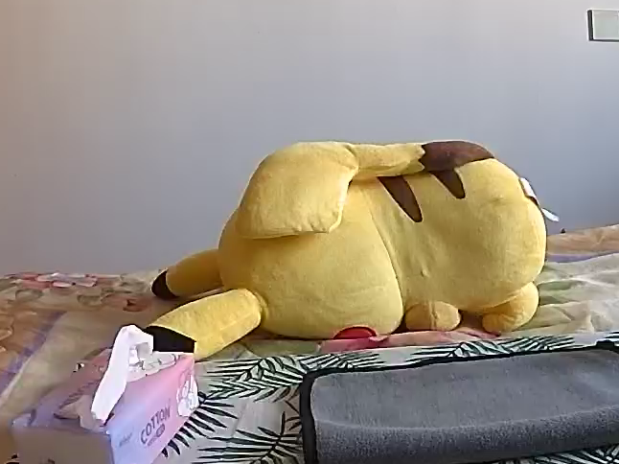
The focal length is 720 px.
Operator: From this view, does the yellow plush toy appear wider than 50 cm?
Robot: No
Operator: Which side of the image would the grey towel at <441, 413> move toward on its way to the yellow plush toy, the left or the right?
Robot: left
Operator: To head to the yellow plush toy, should the grey towel at <441, 413> move down or up in the image?
Robot: up
